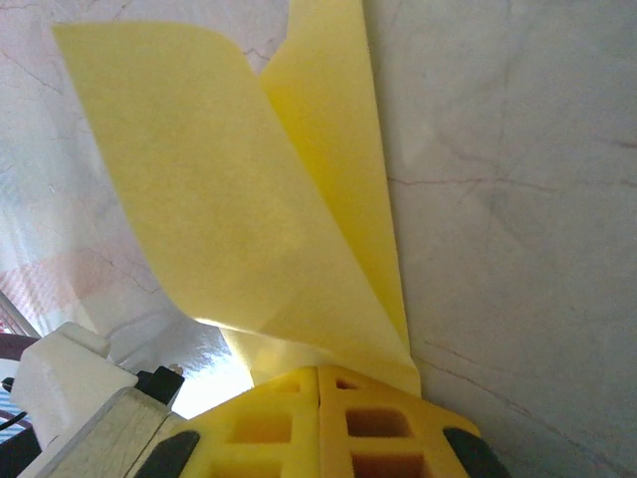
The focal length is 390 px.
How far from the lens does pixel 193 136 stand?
0.072 m

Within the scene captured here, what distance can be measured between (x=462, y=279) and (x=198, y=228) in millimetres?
50

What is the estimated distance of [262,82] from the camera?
71mm

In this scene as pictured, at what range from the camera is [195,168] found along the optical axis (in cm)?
7.4

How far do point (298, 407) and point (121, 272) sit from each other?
117mm

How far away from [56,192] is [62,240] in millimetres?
33

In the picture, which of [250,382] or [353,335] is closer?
[353,335]

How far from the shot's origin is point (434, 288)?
64mm

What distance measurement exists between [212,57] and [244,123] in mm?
13

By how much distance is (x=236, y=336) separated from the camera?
0.346ft

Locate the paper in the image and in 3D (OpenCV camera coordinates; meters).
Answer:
(200, 169), at (-0.022, -0.013, 0.074)

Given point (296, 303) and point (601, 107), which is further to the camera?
point (296, 303)

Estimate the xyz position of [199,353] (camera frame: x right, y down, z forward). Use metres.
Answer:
(-0.040, 0.039, 0.136)

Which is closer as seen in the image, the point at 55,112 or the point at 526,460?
the point at 526,460

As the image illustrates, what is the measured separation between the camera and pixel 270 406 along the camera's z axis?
0.072 meters

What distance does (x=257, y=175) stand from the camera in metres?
0.072

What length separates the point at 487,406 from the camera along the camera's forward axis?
2.58 inches

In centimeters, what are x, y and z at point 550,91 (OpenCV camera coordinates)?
(2.7, -1.7, 4.5)
